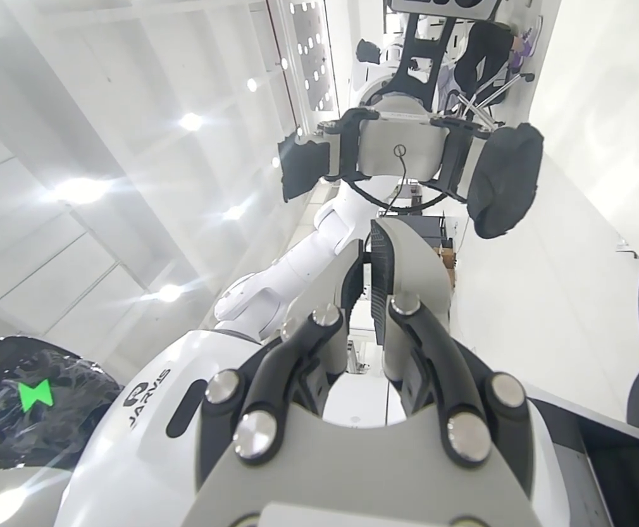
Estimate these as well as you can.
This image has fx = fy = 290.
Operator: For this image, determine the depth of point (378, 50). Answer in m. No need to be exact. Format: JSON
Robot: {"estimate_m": 2.5}
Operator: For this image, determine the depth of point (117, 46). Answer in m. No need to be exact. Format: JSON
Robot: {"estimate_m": 4.0}
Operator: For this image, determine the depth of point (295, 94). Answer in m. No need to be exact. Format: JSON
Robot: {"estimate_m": 6.4}
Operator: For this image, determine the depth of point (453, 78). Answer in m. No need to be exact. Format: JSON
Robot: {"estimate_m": 1.9}
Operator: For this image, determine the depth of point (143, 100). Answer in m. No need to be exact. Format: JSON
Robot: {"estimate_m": 4.3}
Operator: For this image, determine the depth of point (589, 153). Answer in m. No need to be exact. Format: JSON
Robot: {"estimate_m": 0.3}
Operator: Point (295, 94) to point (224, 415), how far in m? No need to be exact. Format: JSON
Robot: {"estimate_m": 7.5}
